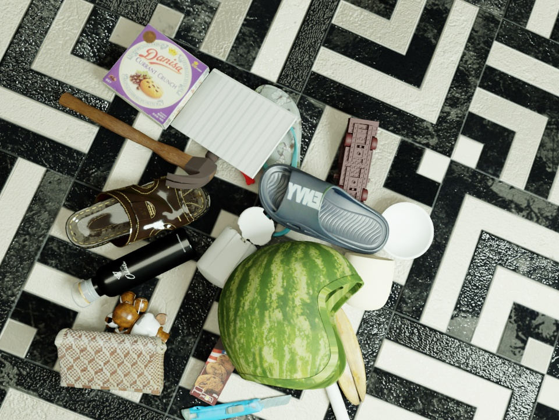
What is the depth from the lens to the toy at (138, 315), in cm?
97.3
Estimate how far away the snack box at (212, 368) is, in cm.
99.1
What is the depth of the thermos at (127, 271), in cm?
97.9
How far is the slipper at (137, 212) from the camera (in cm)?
98.3
